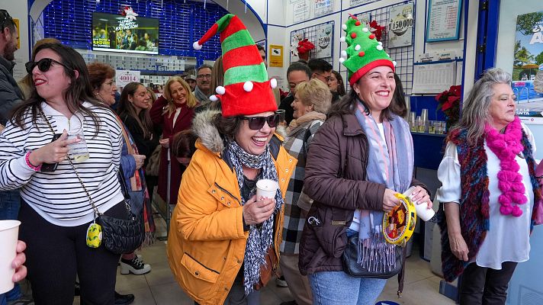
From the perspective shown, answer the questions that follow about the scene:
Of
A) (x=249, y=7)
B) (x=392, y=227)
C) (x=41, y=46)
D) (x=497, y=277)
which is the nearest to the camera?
(x=392, y=227)

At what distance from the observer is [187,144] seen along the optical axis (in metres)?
2.46

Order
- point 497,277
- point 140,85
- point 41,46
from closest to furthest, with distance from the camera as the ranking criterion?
point 41,46 < point 497,277 < point 140,85

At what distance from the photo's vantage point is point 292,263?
8.70ft

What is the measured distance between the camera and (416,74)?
4.23 meters

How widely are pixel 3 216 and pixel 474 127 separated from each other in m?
2.75

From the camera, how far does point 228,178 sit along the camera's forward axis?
5.30 feet

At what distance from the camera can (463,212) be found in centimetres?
218

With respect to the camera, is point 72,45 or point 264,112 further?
point 72,45

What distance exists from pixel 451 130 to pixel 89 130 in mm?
2008

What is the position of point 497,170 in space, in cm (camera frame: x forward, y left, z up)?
(211, -123, -10)

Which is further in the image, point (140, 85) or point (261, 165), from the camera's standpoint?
point (140, 85)

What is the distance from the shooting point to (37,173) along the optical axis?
1.72 m

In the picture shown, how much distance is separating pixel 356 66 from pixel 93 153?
50.5 inches

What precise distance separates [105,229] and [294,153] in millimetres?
1197

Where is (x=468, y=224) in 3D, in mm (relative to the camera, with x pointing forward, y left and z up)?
(2156, -1098, -402)

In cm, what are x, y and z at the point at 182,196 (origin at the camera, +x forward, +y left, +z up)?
(162, 37, -18)

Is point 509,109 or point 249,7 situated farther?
point 249,7

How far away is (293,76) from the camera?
3.47m

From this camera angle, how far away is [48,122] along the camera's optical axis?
1.75 meters

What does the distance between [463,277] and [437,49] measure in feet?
8.28

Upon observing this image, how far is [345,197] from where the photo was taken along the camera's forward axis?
5.05ft

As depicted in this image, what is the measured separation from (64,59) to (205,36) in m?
0.69
